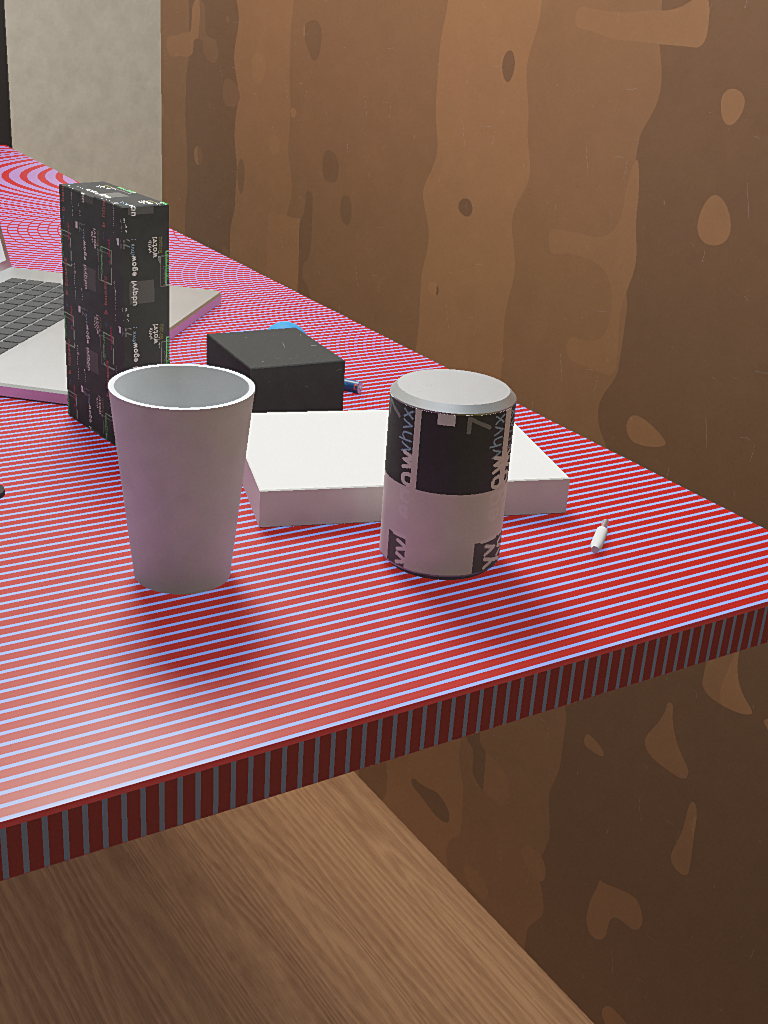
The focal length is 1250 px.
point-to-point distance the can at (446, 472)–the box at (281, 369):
286 mm.
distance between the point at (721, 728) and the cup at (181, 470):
856 mm.
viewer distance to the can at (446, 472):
709 mm.
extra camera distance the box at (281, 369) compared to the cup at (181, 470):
292 mm.
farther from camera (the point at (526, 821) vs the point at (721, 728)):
The point at (526, 821).
